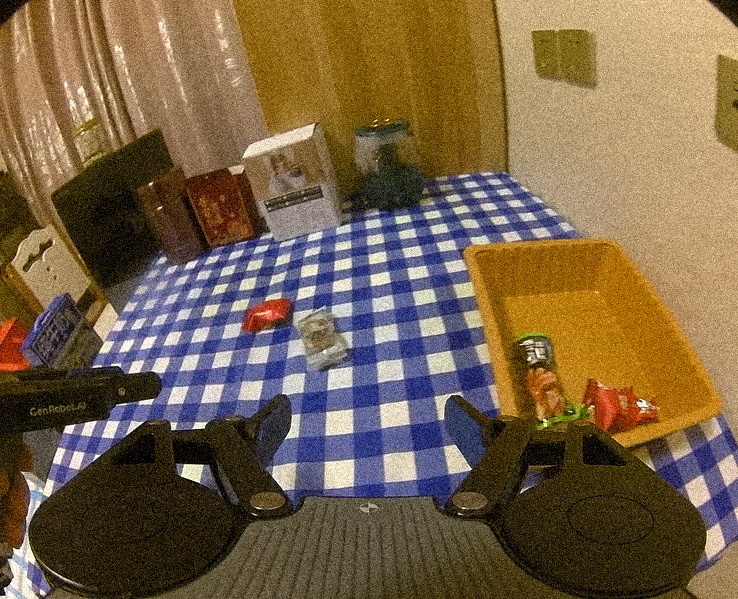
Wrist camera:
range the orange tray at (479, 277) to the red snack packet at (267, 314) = 27.5 cm
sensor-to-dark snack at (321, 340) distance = 38.9 cm
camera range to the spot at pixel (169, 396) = 39.5 cm
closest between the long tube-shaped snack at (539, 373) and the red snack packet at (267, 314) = the long tube-shaped snack
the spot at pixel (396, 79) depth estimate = 56.4 cm
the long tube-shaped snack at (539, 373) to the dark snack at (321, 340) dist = 23.5 cm
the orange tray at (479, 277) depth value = 34.8 cm
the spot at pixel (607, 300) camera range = 36.1 cm
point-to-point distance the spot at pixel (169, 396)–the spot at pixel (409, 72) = 70.3 cm
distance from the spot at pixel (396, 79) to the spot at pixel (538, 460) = 70.6 cm
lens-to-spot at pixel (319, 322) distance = 41.3 cm
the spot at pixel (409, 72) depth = 55.4 cm
